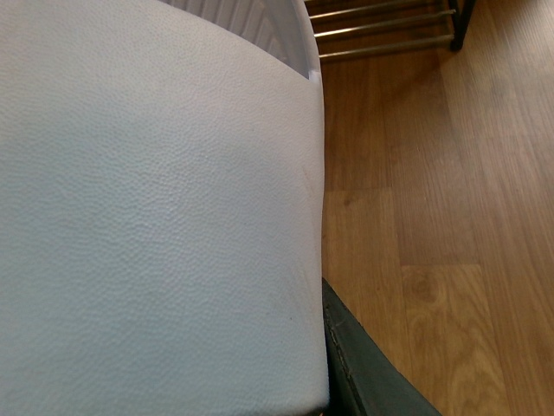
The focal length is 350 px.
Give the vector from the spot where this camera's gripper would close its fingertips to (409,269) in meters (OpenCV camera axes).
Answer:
(0.176, 0.056, 0.376)

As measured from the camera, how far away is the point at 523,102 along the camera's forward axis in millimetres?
530

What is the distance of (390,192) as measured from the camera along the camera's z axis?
0.524m

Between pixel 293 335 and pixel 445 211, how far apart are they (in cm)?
49.4

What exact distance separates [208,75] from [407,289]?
0.465 meters

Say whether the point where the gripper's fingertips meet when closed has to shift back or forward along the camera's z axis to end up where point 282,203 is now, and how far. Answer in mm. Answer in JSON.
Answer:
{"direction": "back", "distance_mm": 33}

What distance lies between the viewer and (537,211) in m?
0.467

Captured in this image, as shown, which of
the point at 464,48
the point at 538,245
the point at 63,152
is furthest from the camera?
the point at 464,48

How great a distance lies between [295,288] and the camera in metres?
0.067

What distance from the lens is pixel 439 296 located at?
1.491 feet

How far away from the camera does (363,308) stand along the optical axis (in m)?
0.471

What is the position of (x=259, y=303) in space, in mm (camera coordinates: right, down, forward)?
(-3, 16, 60)

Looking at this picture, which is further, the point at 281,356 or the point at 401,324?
the point at 401,324

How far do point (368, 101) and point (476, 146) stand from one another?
0.186 metres

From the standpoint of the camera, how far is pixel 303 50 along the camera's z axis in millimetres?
90

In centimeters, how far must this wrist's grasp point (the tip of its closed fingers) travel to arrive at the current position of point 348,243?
42.1

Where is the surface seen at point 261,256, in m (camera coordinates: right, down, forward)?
(-0.003, 0.008, 0.062)

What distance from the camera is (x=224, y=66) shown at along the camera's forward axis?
0.214 ft

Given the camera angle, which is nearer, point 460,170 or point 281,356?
point 281,356

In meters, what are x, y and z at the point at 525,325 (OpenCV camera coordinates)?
(0.306, 0.140, 0.421)

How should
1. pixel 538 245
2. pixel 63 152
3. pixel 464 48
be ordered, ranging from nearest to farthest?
pixel 63 152 < pixel 538 245 < pixel 464 48

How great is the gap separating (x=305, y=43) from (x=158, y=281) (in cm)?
7.0

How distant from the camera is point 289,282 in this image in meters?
0.066

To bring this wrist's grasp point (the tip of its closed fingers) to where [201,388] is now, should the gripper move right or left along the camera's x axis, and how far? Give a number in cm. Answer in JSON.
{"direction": "left", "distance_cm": 2.0}

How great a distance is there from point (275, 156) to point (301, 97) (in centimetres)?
1.8

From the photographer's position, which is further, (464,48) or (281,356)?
(464,48)

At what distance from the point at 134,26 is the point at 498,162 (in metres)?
0.567
